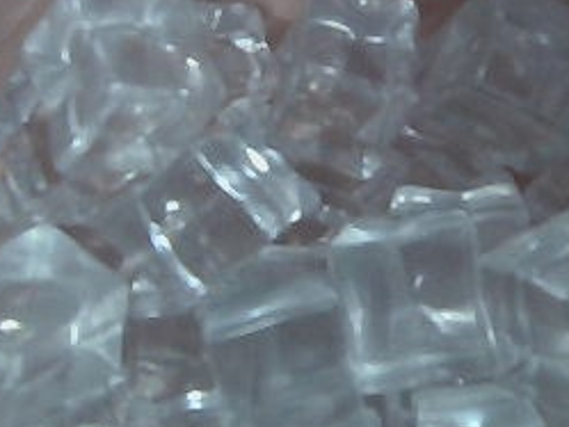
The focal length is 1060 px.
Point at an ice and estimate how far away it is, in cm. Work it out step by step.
Position in the image: (407, 272)
Endpoints: (398, 220), (424, 385)
Apparent span = sqrt((424 - 398)**2 + (385 - 220)**2) = 167 px
True span ~ 2.6 cm
Distance from the camera = focal length * true span / apparent span = 1060 * 2.6 / 167 = 16.5 cm
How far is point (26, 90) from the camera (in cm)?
16.3
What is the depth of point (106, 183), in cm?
16.5
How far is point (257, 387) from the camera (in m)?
0.165
